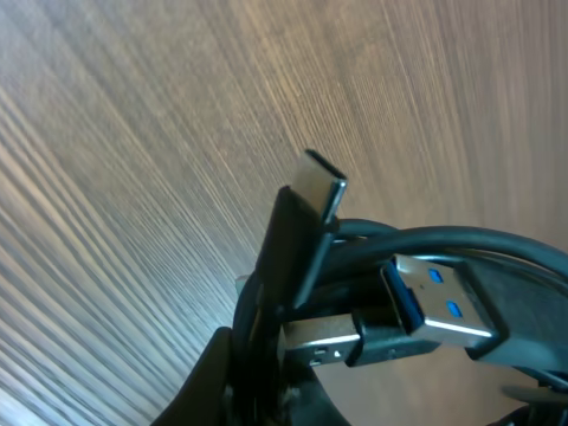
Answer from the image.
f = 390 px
Is the spot at x=491, y=185 nearer to the point the photo was taken from than the spot at x=126, y=289? Return a boolean. Answer: false
Is the spot at x=176, y=73 nearer to the point the photo was taken from than the spot at x=432, y=134? Return a boolean. Answer: true
Is the spot at x=374, y=257 nearer to the point the photo was taken from than the spot at x=47, y=148? Return a boolean. Answer: true
Depth of the spot at x=82, y=18 from the viewer in centimetres? Roughly is fine. Just the number. Answer: 17
Roughly how far is the spot at x=491, y=185 from the spot at x=374, y=257 in the actual scene in centimetres? Roughly is fine. Just the number. Answer: 35
